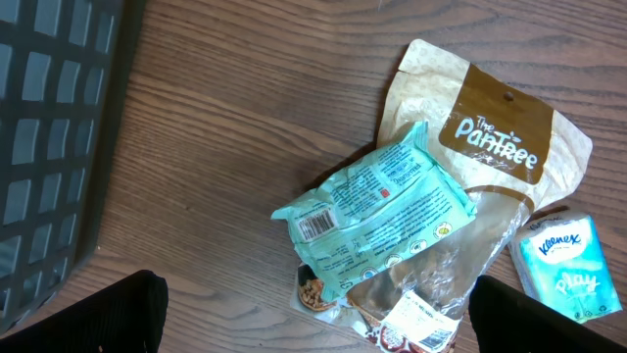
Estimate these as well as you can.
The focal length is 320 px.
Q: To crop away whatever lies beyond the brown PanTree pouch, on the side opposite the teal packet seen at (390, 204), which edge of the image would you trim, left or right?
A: right
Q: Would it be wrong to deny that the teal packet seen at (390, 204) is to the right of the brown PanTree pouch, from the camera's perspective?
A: no
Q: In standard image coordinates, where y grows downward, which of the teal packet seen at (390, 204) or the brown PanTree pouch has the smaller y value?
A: the brown PanTree pouch
